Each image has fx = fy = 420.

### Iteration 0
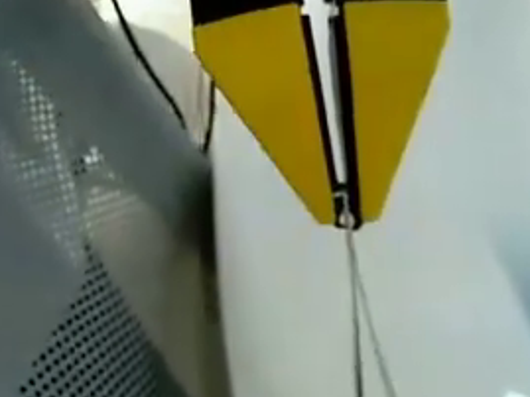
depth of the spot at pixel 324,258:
17.7 cm
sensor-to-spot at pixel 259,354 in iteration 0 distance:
14.8 cm

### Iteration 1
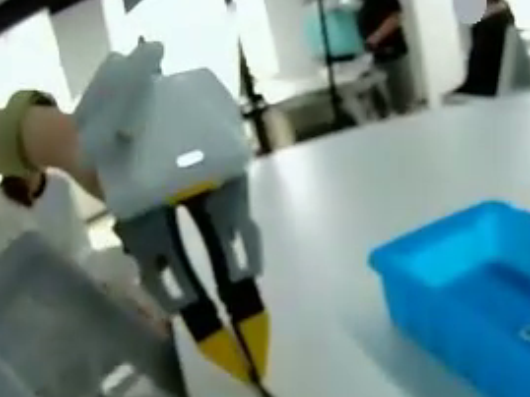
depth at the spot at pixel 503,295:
25.4 cm
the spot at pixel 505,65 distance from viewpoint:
150.0 cm
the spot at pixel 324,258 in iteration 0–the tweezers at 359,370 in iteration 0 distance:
5.4 cm
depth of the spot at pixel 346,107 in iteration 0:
8.5 cm
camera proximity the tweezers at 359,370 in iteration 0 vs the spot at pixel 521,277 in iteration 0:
The tweezers at 359,370 in iteration 0
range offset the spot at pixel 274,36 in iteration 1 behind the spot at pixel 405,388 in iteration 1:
397.2 cm
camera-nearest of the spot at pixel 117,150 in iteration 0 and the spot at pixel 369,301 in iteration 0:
The spot at pixel 369,301 in iteration 0
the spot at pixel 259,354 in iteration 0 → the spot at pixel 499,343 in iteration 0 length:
9.6 cm
